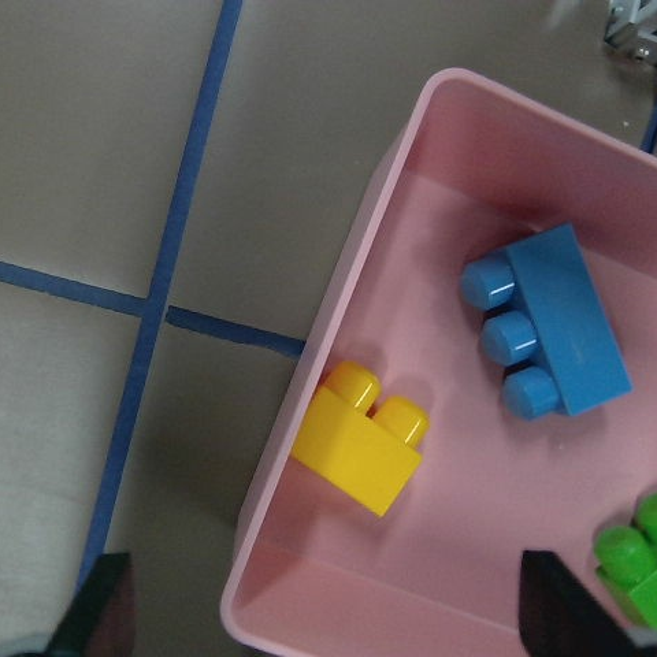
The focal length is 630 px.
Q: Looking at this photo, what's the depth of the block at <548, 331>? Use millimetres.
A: Approximately 337 millimetres.
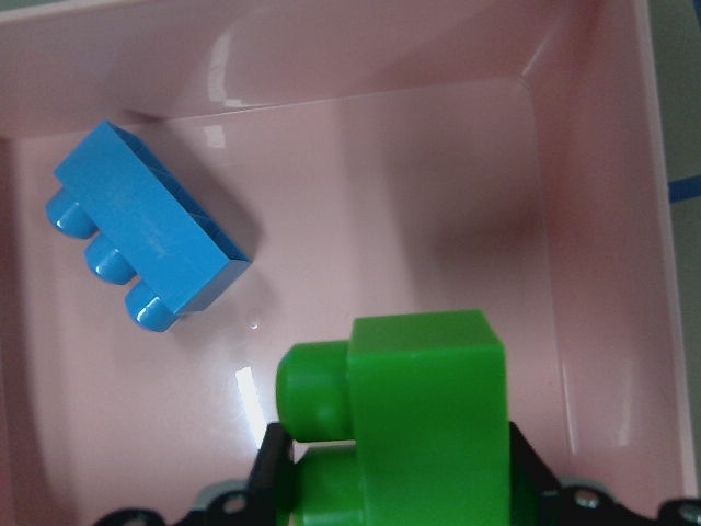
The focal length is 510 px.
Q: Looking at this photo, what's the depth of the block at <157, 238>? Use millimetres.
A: Approximately 239 millimetres.
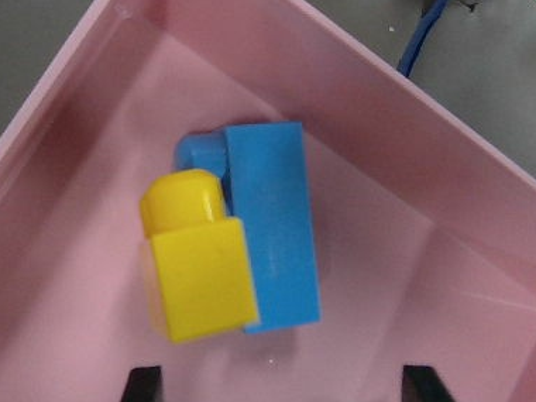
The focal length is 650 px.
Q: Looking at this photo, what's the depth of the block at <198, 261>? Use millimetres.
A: Approximately 258 millimetres.
